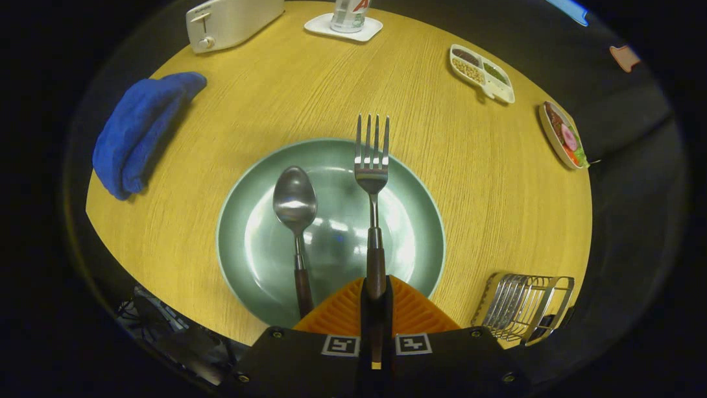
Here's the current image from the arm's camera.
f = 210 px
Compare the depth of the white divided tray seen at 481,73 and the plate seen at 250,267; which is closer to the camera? the plate
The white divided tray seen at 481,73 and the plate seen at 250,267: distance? about 20.3 in
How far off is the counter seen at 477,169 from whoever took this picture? about 9.7 in
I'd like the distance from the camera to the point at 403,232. about 7.6 in
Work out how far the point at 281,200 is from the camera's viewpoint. about 6.3 in
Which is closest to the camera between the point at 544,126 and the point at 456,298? the point at 456,298
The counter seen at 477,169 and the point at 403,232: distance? about 6.1 in
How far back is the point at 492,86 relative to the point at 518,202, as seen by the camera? about 1.8 in
